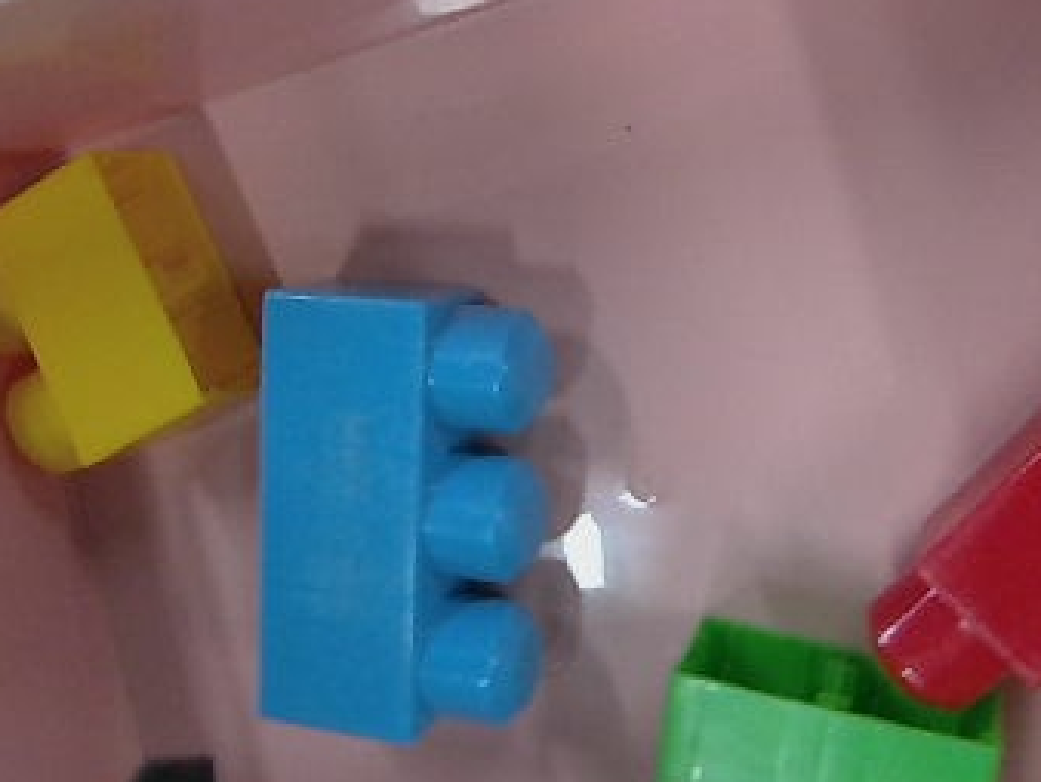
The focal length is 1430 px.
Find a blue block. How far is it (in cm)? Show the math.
Position in the image: (398, 521)
Endpoints: (404, 740), (408, 291)
Size in pixels = √((408 - 404)² + (740 - 291)²) = 449 px
Real size ≈ 9.7 cm
Depth = focal length · real size / size in pixels = 1430 · 9.7 / 449 = 30.9 cm
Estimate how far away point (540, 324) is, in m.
0.323
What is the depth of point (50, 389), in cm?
33.5
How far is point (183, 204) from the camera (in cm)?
33.9
